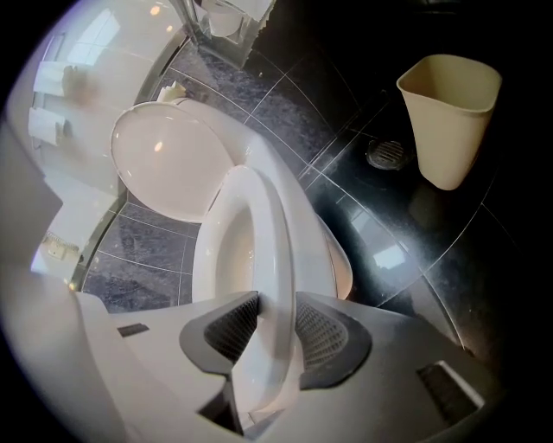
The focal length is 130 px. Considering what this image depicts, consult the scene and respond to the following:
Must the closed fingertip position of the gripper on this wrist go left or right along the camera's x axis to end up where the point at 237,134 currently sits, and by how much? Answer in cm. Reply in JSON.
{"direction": "left", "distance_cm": 11.4}

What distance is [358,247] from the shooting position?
1.403 feet

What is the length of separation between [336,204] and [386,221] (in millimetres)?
214

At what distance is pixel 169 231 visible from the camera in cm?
60.3

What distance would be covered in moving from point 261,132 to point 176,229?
68.5cm

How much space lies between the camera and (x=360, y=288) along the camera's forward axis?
382mm

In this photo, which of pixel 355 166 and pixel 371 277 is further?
pixel 355 166

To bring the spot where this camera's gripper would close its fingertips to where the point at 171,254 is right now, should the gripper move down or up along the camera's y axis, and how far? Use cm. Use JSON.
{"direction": "down", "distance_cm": 9.3}

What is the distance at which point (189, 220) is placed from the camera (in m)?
0.41

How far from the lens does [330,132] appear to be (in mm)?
581

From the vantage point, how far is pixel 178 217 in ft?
1.32

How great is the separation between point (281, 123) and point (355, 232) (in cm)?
56.4

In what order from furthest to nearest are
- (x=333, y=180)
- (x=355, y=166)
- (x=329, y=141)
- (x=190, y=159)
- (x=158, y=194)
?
(x=329, y=141) > (x=333, y=180) > (x=355, y=166) > (x=158, y=194) > (x=190, y=159)

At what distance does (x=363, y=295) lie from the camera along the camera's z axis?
36.8 cm

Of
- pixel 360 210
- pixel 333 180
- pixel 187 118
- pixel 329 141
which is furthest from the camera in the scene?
pixel 329 141

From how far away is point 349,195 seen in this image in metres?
0.49

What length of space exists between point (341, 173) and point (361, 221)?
0.25m

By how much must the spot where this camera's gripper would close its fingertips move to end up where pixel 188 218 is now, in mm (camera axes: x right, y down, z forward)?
(-308, -78, 305)

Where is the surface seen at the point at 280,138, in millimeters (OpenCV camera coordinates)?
(14, -415, 550)

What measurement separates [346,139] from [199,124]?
0.65m

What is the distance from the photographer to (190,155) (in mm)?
297

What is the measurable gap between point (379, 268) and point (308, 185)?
502mm

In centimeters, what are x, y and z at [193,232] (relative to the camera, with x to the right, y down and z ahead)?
(-51.3, 4.2, 72.2)

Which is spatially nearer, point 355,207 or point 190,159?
point 190,159

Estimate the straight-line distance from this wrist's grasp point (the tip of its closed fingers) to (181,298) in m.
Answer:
0.59

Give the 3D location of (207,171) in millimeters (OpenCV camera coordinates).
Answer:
(-199, -154, 333)

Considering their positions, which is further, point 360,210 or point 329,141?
point 329,141
